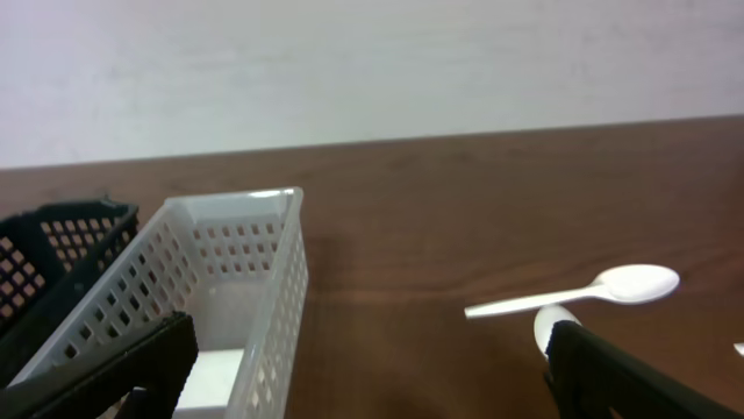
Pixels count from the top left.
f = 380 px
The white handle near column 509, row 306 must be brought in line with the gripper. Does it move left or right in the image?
left
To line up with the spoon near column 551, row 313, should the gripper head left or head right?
right
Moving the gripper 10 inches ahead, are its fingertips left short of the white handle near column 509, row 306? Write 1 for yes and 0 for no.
0
